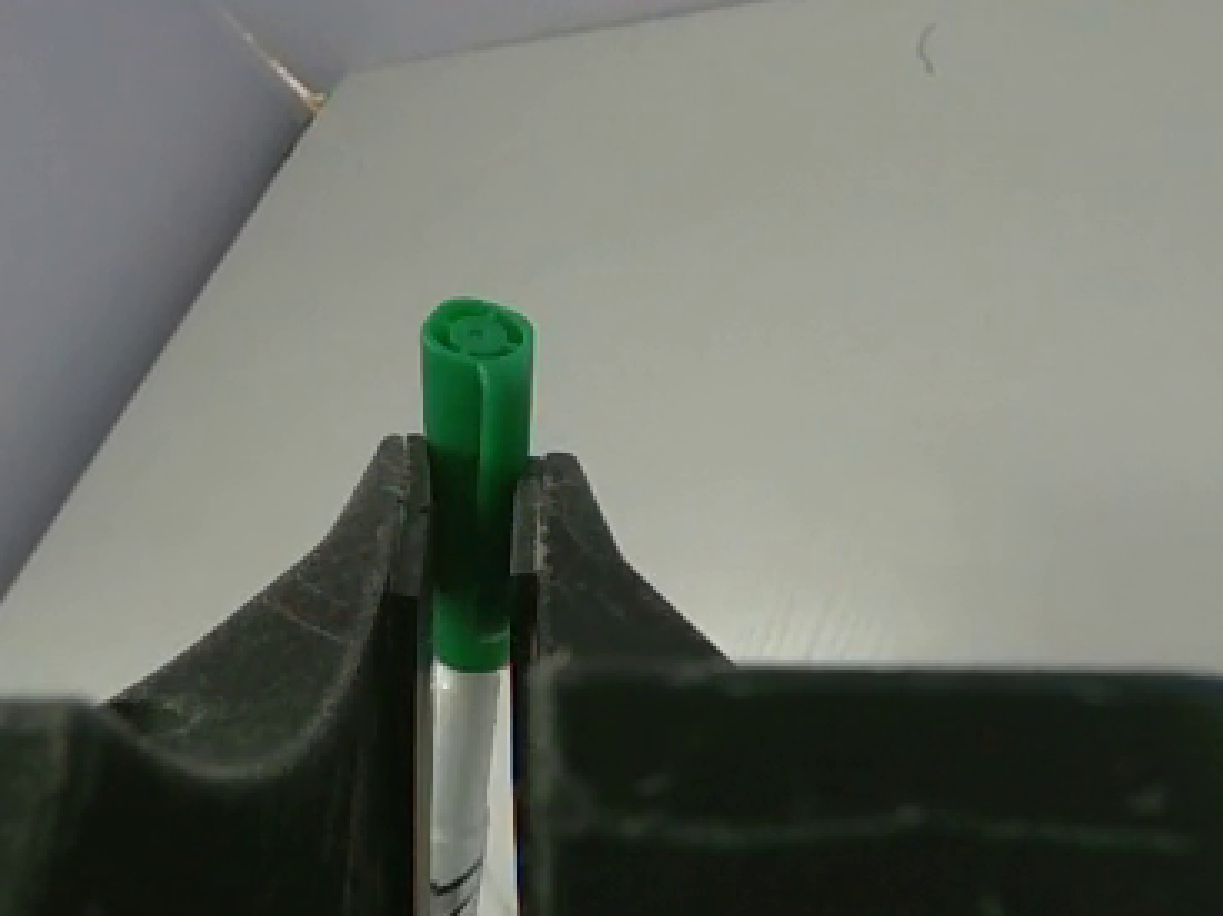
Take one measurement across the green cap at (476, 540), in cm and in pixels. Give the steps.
Real span ≈ 4.5 cm
Edge pixels: (476, 301), (476, 671)
Apparent span = 671 - 301 = 370 px
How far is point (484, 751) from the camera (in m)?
0.17
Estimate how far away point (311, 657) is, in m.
0.09
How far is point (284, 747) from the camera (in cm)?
6.7
